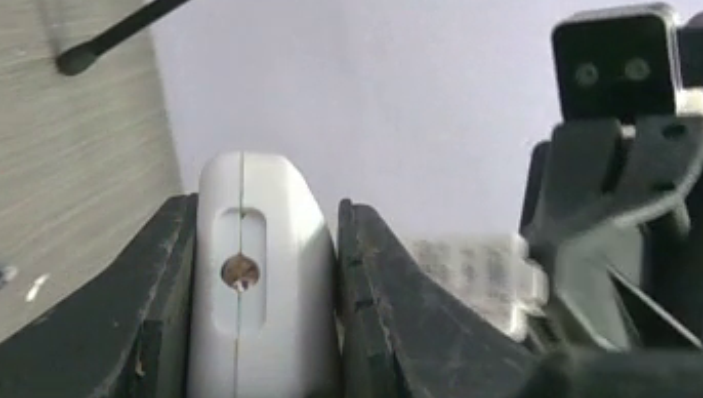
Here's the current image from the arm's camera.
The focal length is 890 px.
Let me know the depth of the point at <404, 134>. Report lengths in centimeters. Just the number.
79.8
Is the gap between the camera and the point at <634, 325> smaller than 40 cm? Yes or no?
yes
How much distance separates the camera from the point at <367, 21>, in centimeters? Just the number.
77.7
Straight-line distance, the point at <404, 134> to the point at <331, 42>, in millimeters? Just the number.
106
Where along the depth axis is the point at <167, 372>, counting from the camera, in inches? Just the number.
3.8
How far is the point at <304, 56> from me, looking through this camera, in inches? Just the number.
31.1
